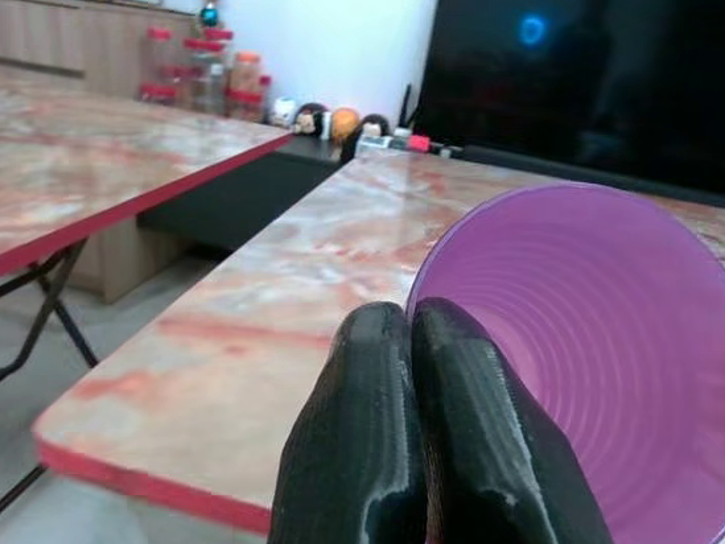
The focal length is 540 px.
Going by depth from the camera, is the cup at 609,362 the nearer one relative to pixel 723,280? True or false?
false
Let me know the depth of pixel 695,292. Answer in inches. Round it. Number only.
5
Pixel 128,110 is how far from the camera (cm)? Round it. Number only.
99
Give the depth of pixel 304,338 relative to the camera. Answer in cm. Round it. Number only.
35
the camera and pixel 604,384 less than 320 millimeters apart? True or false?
true
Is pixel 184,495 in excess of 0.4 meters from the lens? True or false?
false
